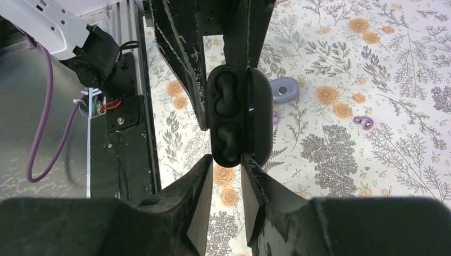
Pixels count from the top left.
Does reaching the purple case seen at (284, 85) mean moving the hand left or right?
right
Determine if the end effector, advanced 46 centimetres along its pointing direction, would still be short of the purple case.
No.
